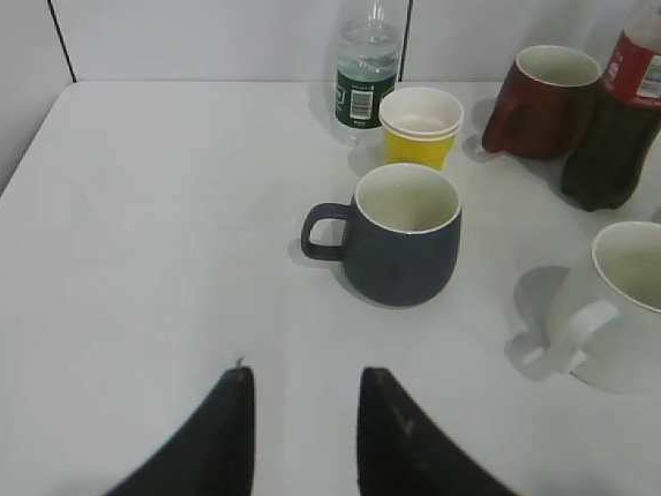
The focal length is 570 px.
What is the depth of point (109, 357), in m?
0.411
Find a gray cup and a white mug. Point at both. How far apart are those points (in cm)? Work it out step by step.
Gray cup: at (399, 234), depth ≈ 39.1 cm
White mug: at (611, 308), depth ≈ 34.0 cm
Difference across the image ≈ 12.5 cm
Depth difference = 39.1 - 34.0 = 5.1 cm
Distance = √(difference across the image² + depth difference²) = √(12.5² + 5.1²) = 13.5 cm
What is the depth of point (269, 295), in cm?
45.0
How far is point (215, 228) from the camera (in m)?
0.505
